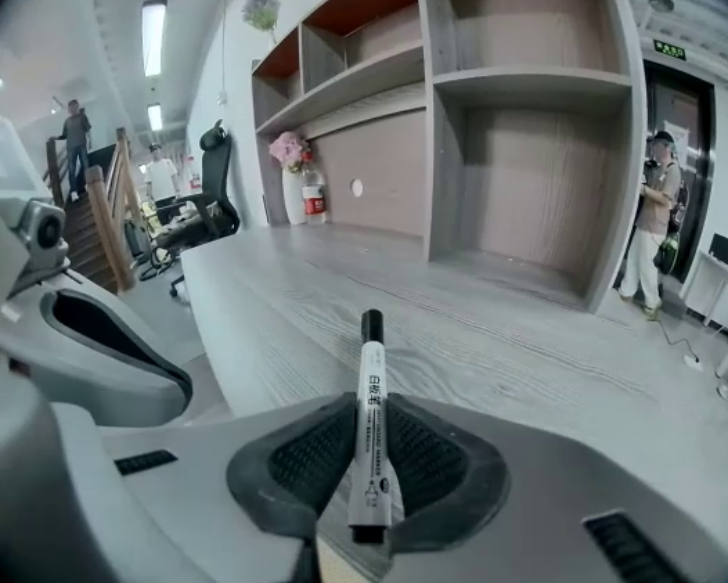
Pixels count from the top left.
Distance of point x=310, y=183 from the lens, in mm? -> approx. 623 millimetres
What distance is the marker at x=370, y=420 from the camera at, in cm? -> approx. 10.1 centimetres
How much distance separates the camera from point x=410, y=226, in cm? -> approx. 48.1 centimetres
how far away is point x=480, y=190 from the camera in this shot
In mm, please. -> approx. 330 millimetres
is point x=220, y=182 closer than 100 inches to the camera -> yes
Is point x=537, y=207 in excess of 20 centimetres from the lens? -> yes
